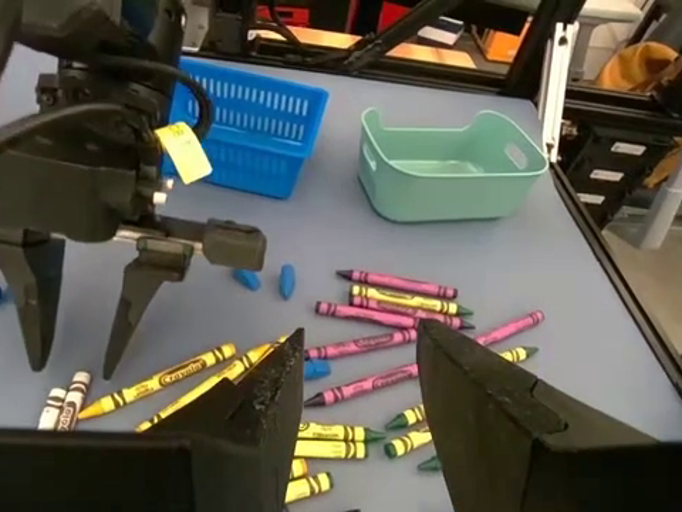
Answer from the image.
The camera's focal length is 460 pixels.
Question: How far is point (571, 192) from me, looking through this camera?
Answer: 491 mm

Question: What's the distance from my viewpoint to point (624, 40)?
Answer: 1569 mm

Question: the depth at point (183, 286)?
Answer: 310 mm

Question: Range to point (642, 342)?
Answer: 363 mm

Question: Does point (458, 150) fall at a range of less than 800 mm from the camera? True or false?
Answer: true

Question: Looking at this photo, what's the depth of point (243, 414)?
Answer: 60 mm

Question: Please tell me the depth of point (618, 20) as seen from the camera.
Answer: 1494 mm

